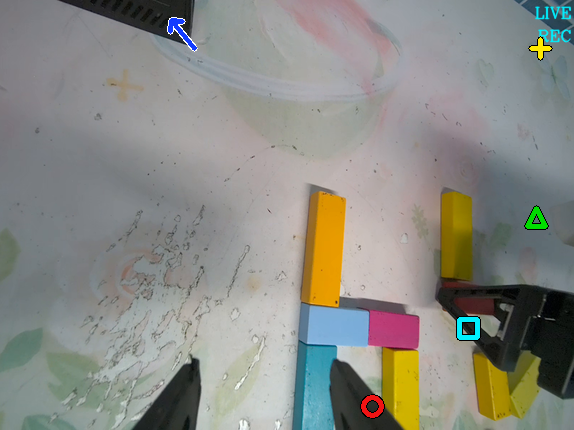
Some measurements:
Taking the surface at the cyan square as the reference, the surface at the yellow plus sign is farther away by 22 cm.
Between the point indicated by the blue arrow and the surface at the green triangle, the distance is 50 cm.
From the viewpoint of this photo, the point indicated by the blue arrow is 17 cm away.
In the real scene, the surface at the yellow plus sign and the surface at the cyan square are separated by 48 cm, point to point.
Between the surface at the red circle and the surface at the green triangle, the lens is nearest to the surface at the red circle.
